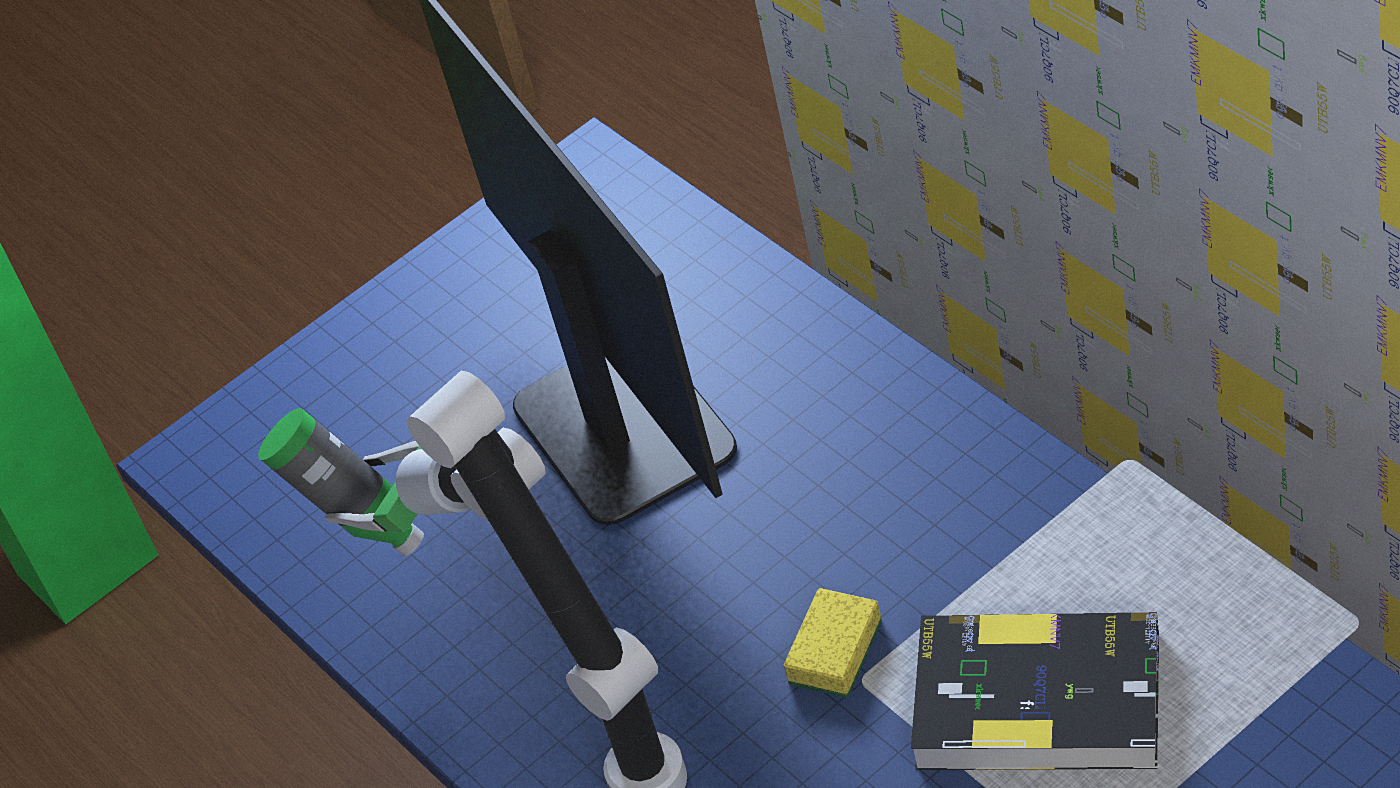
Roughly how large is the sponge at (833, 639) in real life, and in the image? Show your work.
True span: about 10.1 cm
Edges: (812, 689), (853, 595)
Span in the image = sqrt((853 - 812)^2 + (689 - 595)^2) = 103 px
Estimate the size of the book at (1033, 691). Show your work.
True span: about 22.2 cm
Edges: (915, 692), (1157, 690)
Span in the image = sqrt((1157 - 915)^2 + (692 - 690)^2) = 242 px
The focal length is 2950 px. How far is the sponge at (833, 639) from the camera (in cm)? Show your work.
Depth = focal length * true span / span in the image = 2950 * 10.1 / 103 = 289.3 cm
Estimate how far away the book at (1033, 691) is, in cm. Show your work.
Depth = focal length * true span / span in the image = 2950 * 22.2 / 242 = 270.6 cm
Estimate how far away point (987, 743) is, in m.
2.684
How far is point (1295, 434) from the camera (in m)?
3.117
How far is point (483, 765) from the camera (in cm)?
281.1
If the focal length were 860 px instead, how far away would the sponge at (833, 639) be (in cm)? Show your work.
Depth = focal length * true span / span in the image = 860 * 10.1 / 103 = 84.3 cm
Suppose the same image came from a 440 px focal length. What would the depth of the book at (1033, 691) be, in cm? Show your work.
Depth = focal length * true span / span in the image = 440 * 22.2 / 242 = 40.4 cm
